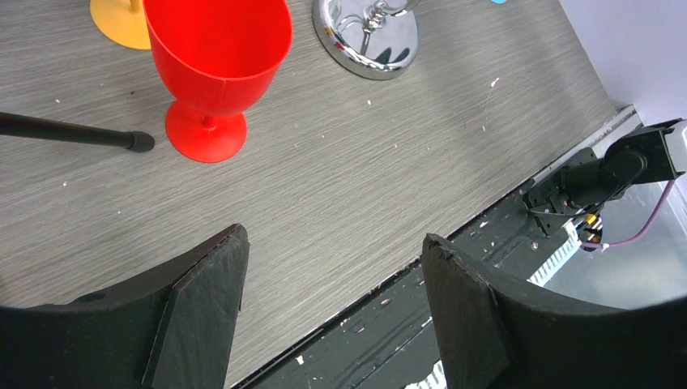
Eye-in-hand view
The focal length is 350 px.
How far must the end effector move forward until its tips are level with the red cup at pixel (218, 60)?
17.2 cm.
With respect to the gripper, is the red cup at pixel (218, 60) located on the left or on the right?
Left.
